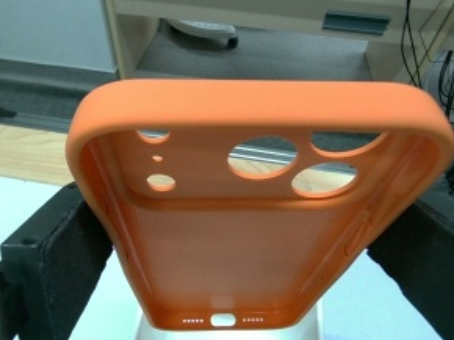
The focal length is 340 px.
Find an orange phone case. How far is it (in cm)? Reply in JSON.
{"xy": [238, 243], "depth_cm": 9.8}
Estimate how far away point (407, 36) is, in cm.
115.3
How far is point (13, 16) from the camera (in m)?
1.328
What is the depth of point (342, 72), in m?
1.631
